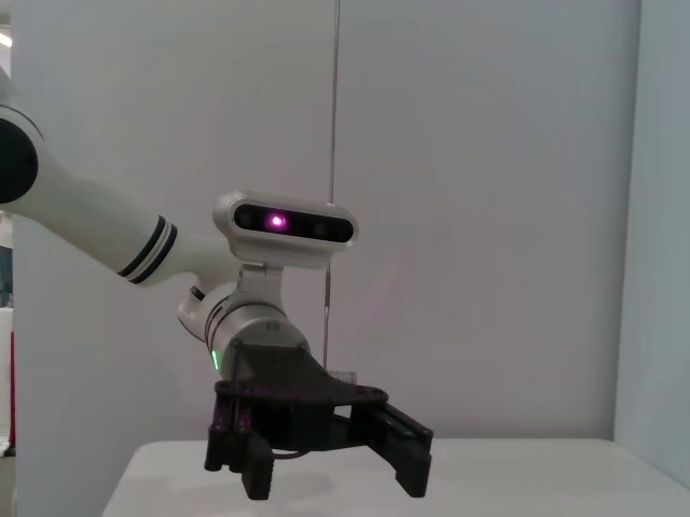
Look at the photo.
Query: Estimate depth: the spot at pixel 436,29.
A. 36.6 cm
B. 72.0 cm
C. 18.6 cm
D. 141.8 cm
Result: B.
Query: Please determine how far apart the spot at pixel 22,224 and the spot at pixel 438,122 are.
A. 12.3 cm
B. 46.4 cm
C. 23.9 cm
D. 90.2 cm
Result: B.
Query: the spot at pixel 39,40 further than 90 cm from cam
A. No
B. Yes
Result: A.
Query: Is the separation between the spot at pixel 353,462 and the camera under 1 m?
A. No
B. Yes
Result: B.
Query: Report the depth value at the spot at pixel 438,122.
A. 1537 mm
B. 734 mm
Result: B.
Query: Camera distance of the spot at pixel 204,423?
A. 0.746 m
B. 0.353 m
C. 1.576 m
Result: A.
